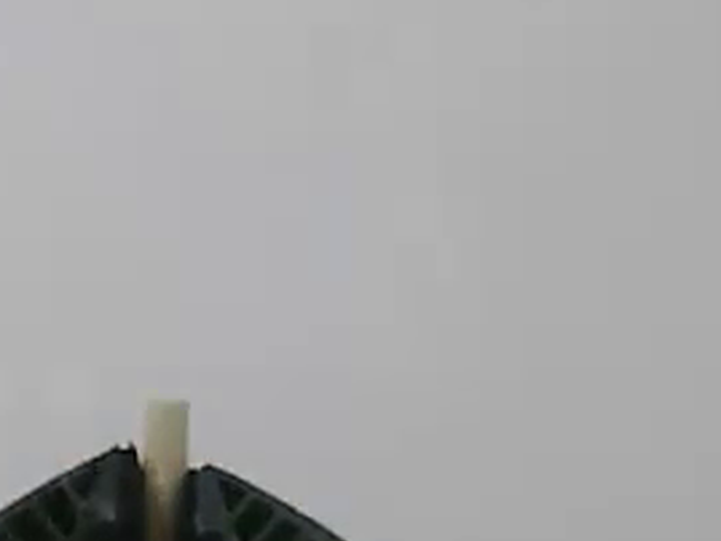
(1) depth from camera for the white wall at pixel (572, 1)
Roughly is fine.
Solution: about 431 mm
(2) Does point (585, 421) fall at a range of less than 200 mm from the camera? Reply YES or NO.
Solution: NO
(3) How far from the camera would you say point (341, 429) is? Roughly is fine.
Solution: about 427 mm
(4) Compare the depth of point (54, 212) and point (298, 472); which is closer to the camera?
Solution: point (298, 472)
